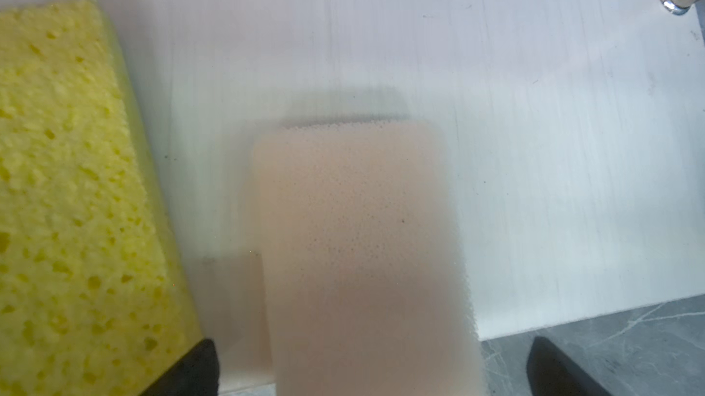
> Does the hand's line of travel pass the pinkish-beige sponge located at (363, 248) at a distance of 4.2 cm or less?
yep
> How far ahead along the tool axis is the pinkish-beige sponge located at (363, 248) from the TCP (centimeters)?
2.5 cm
